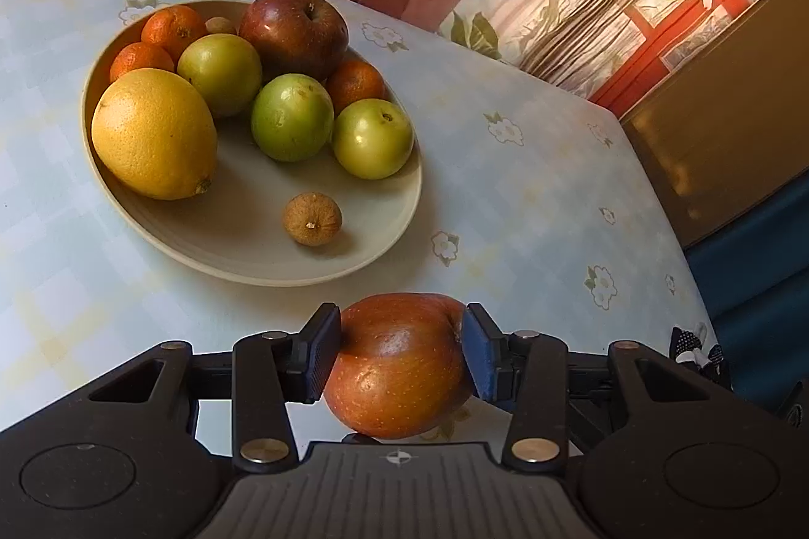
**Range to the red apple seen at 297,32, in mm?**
Approximately 234 mm

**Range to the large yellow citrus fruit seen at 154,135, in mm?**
Approximately 162 mm

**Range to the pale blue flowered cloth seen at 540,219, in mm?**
Approximately 355 mm

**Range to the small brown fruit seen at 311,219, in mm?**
Approximately 212 mm

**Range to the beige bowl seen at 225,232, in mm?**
Approximately 207 mm

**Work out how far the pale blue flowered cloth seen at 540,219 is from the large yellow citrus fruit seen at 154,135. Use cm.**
Approximately 28.7 cm

